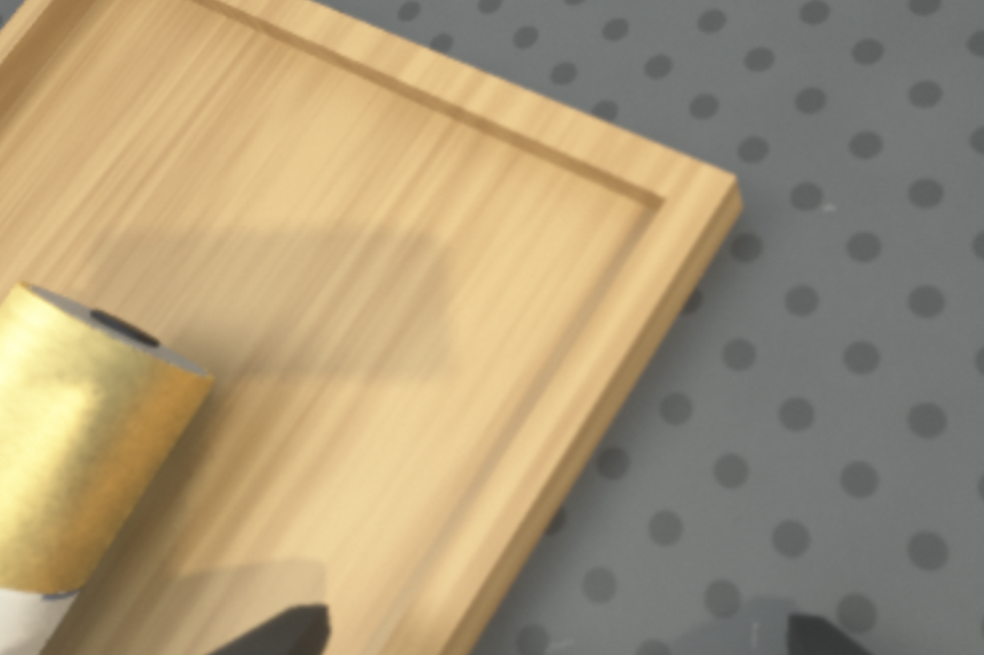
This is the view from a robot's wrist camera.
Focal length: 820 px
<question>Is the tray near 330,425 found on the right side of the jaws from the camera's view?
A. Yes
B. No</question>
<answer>B.</answer>
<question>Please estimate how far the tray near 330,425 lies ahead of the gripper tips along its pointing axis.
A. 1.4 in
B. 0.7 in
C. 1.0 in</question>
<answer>A.</answer>
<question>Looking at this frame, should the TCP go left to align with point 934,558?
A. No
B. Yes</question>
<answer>A.</answer>
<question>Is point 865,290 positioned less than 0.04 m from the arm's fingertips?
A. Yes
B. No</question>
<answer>B.</answer>
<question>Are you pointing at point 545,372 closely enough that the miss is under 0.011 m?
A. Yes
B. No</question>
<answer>B.</answer>
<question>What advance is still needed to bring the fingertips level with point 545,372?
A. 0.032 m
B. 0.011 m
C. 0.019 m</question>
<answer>A.</answer>
